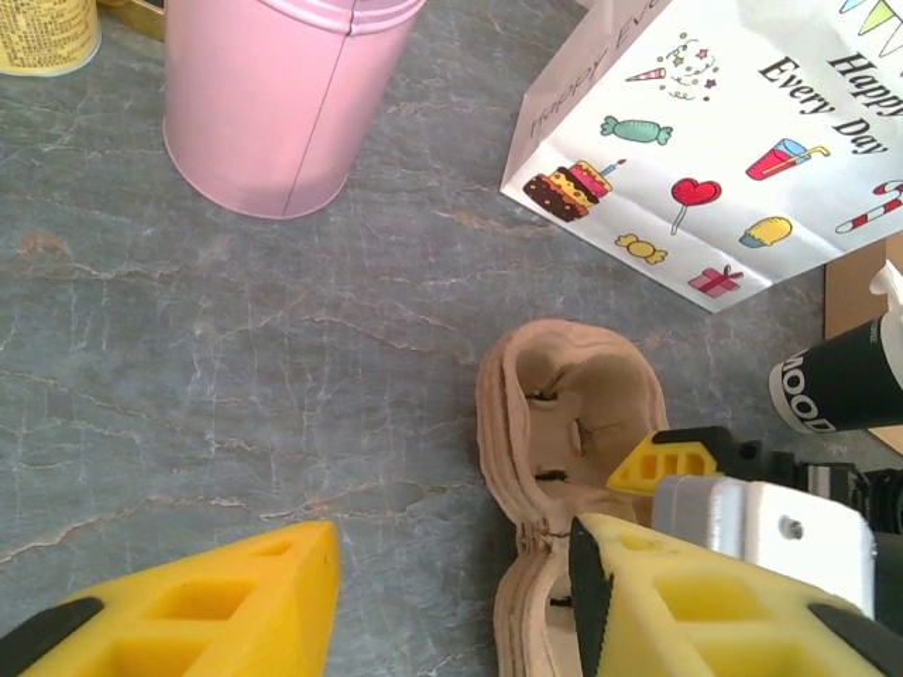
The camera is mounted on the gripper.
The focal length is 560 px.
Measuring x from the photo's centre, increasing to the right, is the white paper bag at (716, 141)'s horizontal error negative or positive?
positive

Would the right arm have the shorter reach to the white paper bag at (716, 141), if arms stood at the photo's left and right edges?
yes

